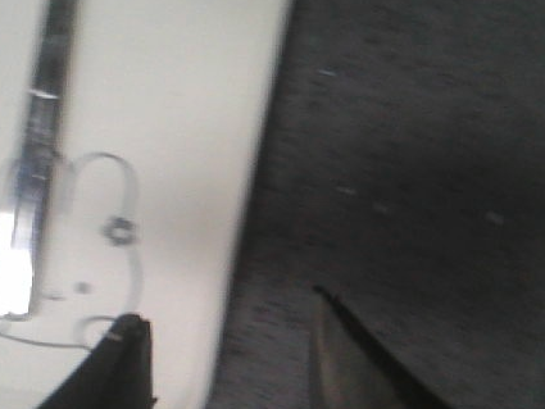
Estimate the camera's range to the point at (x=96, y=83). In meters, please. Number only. 0.214
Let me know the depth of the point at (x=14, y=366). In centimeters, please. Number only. 22.2
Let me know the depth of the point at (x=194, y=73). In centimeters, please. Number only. 21.5
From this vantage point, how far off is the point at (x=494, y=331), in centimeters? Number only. 23.1
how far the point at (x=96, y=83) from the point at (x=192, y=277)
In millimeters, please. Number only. 75
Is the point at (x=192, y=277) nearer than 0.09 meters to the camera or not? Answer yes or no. No.
